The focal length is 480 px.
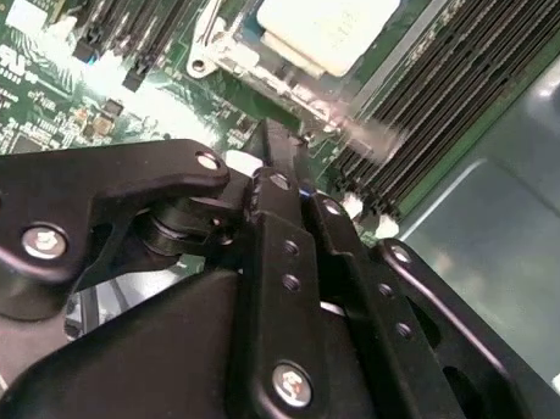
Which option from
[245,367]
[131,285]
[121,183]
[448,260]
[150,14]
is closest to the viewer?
[245,367]

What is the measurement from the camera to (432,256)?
21.4 cm

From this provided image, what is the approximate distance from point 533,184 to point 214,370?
160 mm

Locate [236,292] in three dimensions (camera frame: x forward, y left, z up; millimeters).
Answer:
(84, 8, -14)

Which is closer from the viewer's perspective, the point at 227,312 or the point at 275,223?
the point at 227,312

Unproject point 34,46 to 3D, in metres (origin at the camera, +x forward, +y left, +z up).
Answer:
(0.185, 0.100, 0.066)

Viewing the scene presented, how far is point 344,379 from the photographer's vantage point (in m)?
0.080

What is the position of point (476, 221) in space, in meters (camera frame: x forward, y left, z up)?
(0.202, -0.079, -0.004)

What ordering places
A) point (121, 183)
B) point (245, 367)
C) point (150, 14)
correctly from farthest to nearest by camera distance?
1. point (150, 14)
2. point (121, 183)
3. point (245, 367)

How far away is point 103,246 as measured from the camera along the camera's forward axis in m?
0.094

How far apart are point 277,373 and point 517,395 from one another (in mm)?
53

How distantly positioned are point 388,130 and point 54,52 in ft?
0.475

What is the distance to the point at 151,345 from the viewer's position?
66 mm

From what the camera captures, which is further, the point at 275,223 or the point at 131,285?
the point at 131,285

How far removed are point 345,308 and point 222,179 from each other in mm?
42

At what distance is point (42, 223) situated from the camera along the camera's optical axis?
69 mm

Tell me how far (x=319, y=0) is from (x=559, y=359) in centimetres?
14.1

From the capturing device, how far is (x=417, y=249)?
0.736 feet

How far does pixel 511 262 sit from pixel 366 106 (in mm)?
82

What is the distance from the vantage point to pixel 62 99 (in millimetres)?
196

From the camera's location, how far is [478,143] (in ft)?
0.722

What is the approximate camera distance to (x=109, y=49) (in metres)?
0.175

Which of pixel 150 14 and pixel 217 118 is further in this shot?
pixel 217 118
